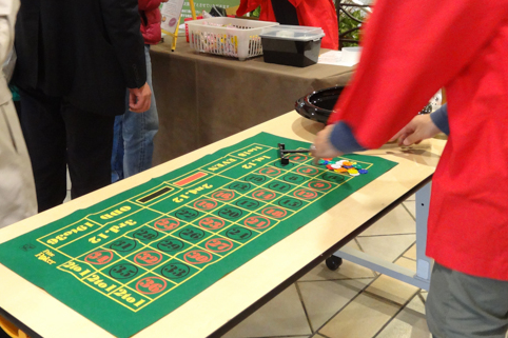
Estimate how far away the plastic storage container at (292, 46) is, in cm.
256.8
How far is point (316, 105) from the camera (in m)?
1.964
